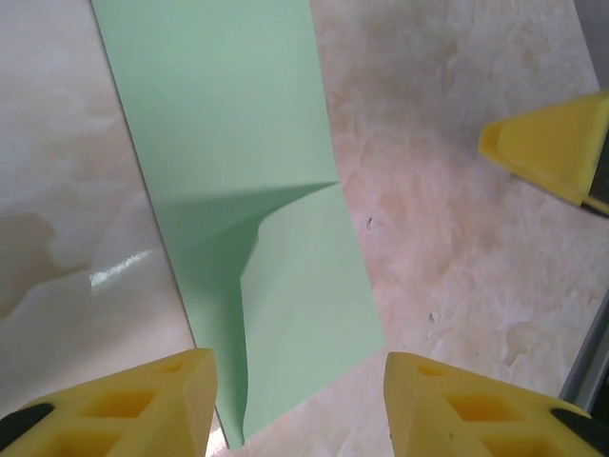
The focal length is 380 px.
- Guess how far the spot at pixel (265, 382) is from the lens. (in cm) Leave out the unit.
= 16
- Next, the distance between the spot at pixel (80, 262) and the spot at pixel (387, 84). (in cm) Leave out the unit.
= 19
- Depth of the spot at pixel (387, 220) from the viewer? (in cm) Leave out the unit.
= 21
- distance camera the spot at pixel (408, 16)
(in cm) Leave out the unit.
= 25
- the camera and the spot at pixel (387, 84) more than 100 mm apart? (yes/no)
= Yes
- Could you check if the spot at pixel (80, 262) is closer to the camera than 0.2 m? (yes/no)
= Yes
